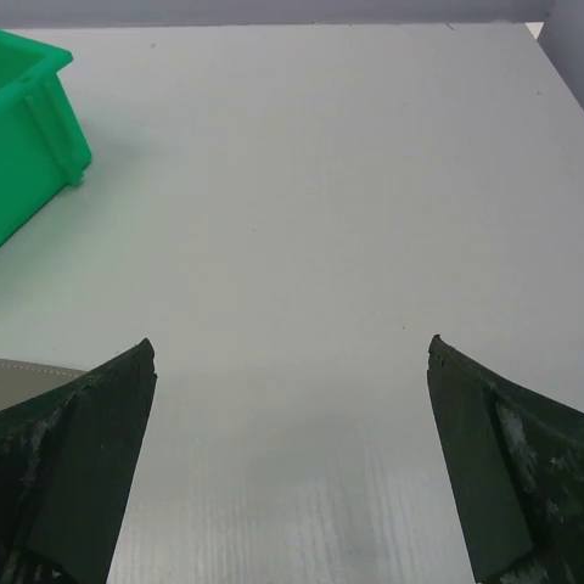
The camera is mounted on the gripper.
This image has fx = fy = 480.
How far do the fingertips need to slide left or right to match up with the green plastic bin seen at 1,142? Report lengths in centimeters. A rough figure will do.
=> 16 cm to the left
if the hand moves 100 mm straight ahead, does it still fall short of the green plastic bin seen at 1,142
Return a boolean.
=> true
